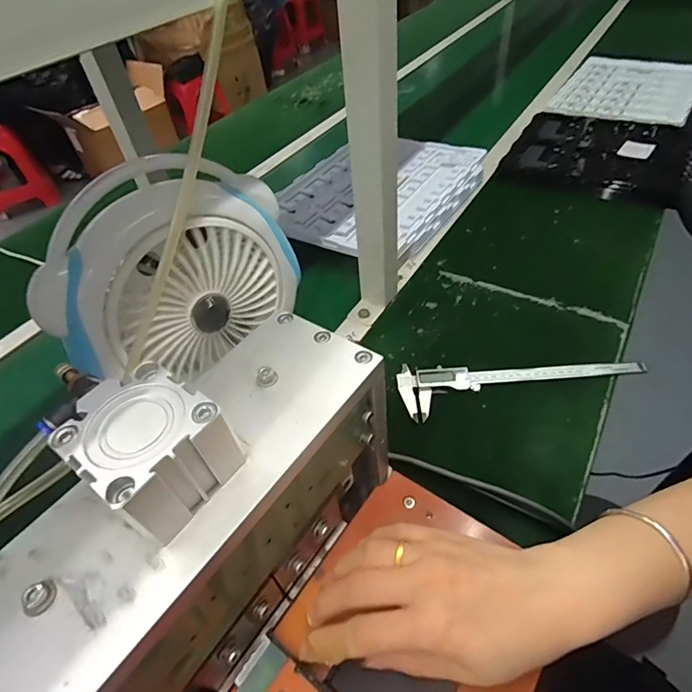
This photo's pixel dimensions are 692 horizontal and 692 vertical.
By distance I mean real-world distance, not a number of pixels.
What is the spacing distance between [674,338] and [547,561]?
53.8 cm

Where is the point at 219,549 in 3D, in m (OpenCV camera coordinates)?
(-0.053, 0.086, 0.184)

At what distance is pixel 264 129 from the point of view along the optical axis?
3.885 feet

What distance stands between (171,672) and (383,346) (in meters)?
0.43

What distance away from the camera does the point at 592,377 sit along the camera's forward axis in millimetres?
509

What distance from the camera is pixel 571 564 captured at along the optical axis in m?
0.26

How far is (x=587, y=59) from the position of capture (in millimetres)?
1207

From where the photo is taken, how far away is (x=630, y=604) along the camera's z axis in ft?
0.81

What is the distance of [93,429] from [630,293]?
65.5cm

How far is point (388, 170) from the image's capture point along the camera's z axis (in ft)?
1.59

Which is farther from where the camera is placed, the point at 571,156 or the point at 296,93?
the point at 296,93

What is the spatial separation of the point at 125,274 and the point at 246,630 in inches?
11.37

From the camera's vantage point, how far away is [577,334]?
0.57 meters

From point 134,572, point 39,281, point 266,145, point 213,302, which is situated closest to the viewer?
point 134,572

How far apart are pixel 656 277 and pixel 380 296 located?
385mm

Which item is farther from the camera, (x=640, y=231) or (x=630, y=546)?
(x=640, y=231)

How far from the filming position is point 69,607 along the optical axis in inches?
6.73

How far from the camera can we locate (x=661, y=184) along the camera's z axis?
742mm

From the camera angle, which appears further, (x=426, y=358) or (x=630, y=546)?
(x=426, y=358)

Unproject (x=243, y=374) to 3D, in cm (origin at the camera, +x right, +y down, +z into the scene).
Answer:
(-5.7, 1.6, 24.2)

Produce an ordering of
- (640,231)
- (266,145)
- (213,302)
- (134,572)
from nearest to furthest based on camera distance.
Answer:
1. (134,572)
2. (213,302)
3. (640,231)
4. (266,145)

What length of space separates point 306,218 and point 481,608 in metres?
0.64

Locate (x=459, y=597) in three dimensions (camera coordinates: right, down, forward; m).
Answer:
(0.061, 0.136, 0.236)
